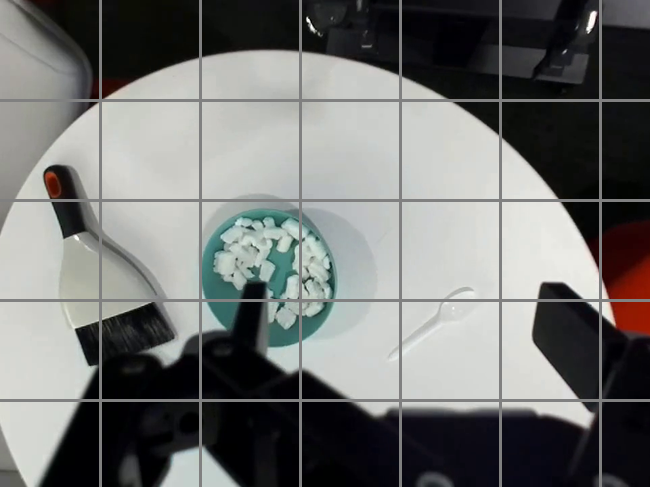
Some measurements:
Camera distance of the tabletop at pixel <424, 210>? Somewhere near 62.0 cm.
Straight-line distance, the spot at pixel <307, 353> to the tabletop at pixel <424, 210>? That's roughly 24.9 cm.
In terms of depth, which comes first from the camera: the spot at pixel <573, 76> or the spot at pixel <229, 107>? The spot at pixel <229, 107> is nearer.
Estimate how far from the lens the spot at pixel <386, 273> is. About 64.1 cm from the camera.
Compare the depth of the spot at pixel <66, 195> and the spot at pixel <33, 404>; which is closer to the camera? Closer: the spot at pixel <66, 195>
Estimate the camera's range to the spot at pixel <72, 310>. 69.2 cm or so.
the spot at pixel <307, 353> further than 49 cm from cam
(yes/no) Yes.
